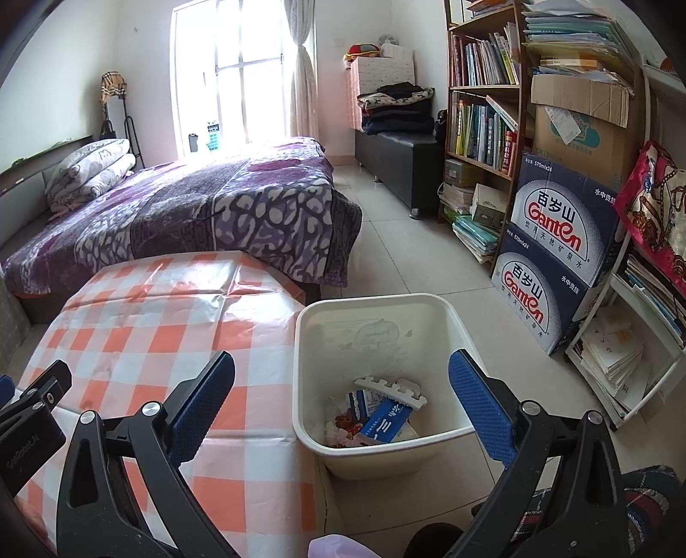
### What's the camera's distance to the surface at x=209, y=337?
~32.4 centimeters

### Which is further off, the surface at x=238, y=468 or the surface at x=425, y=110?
the surface at x=425, y=110

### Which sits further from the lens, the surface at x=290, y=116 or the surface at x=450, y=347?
the surface at x=290, y=116

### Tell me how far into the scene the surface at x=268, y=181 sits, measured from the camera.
~61.7 centimeters

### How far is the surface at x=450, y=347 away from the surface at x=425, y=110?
~177.5 centimeters

